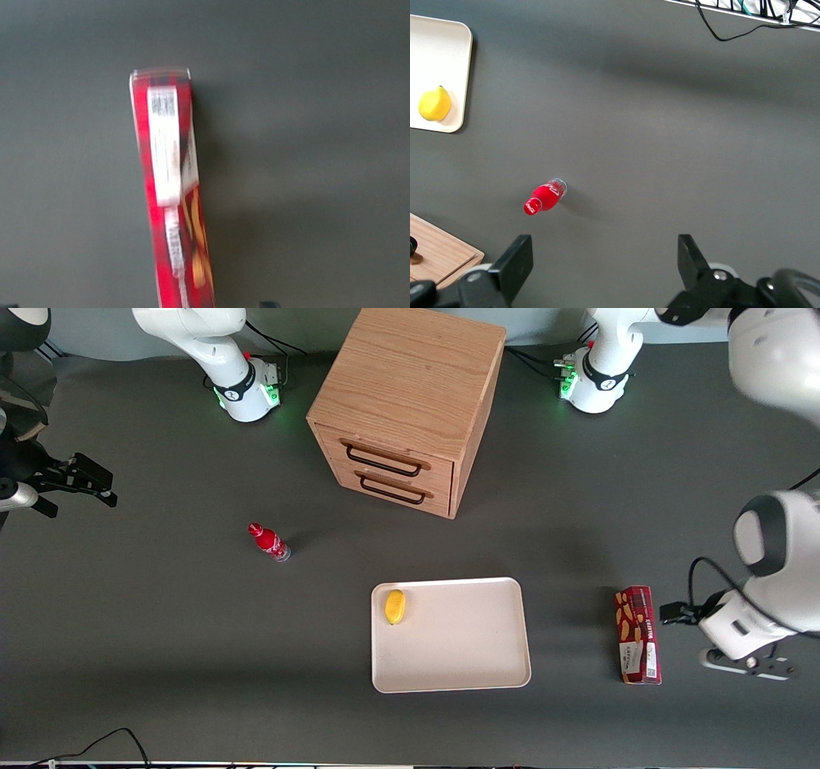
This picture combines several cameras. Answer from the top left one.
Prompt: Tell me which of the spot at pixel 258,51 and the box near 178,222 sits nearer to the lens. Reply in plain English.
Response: The box near 178,222 is nearer the lens.

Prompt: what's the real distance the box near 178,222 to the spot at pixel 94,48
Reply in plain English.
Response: It comes to 186 millimetres.

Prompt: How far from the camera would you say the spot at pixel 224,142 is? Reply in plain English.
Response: 378 millimetres or so.

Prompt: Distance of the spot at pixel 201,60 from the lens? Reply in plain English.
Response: I'd say 371 millimetres.

